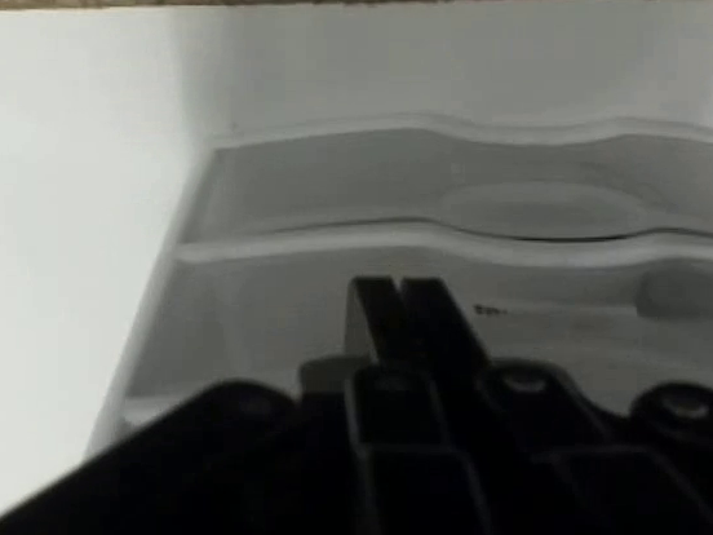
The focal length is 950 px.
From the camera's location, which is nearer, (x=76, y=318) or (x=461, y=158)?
(x=461, y=158)

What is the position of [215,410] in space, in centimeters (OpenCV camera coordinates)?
(-1.8, 1.8, 11.6)

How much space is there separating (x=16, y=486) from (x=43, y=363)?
69 mm

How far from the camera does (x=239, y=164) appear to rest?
0.852 feet

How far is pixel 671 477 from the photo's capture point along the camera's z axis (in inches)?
4.09

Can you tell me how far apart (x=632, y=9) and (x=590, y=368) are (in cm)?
10.5

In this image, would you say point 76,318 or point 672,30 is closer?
point 672,30

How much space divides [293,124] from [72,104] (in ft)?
0.211

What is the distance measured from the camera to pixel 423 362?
143mm

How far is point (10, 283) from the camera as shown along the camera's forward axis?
1.005ft

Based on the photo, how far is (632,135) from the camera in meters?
0.265

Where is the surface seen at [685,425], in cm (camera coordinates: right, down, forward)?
(4.0, 2.0, 12.3)

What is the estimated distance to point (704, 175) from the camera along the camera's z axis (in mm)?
251

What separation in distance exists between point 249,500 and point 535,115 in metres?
0.175

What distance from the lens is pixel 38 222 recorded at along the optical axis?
11.47 inches

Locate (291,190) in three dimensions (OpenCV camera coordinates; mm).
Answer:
(-17, -20, 245)

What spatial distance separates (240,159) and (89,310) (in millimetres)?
87

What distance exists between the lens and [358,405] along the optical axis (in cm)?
12.3

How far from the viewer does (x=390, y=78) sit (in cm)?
25.9

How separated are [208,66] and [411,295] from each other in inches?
4.80
